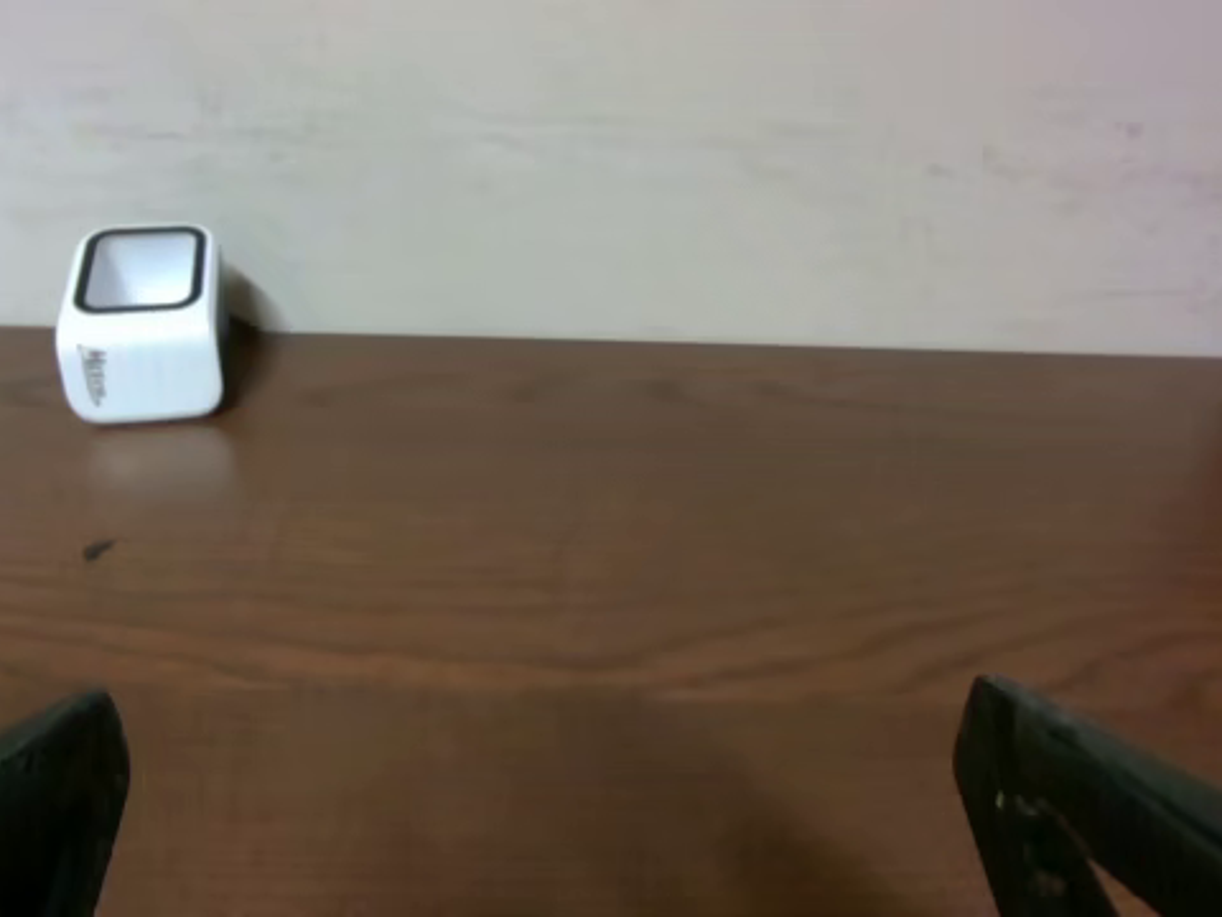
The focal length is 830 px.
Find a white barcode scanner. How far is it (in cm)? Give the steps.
Pixel: (141, 329)
Opposite edges: (57, 324), (225, 324)
Size in the image = 225 − 57 = 168 px
True size ≈ 9.0 cm
Depth = focal length × true size ÷ size in the image = 830 × 9.0 ÷ 168 = 44.5 cm
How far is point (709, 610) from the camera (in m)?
0.358
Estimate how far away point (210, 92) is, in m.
0.532
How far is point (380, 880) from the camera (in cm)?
25.1
